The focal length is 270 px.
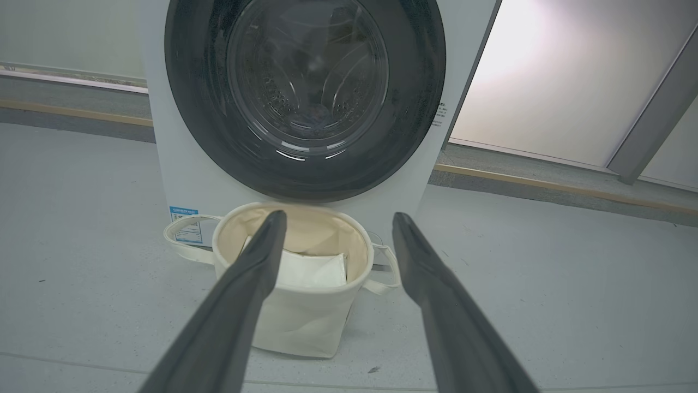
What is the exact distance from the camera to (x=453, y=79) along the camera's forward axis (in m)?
0.510

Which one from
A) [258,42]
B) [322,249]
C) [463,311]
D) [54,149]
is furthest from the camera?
[54,149]

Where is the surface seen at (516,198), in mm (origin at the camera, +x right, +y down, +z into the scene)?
(907, 38, 1420)

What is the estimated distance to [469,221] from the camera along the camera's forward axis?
1128mm

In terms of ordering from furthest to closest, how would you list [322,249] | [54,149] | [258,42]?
[54,149]
[322,249]
[258,42]

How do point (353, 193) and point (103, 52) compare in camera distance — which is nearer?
point (353, 193)

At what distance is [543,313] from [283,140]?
86.0cm

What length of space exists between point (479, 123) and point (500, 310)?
3.934ft

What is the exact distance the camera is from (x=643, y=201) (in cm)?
159.3

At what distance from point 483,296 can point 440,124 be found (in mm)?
536

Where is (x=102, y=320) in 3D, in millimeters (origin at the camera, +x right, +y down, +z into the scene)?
(-498, 261, 521)

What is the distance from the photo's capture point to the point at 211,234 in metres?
0.677

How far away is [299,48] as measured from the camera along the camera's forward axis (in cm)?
49.2

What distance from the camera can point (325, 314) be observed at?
45.6 centimetres

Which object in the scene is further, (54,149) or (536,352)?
(54,149)

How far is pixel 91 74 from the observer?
132.4 cm

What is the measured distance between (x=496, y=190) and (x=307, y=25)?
1333mm

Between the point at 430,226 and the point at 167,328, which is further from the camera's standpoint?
the point at 430,226

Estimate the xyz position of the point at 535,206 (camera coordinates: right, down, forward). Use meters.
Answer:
(0.982, 0.077, 1.380)

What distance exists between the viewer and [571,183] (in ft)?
4.867

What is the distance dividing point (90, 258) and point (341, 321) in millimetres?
647

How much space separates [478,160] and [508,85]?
1.531ft

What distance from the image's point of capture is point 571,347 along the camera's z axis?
66.5 centimetres
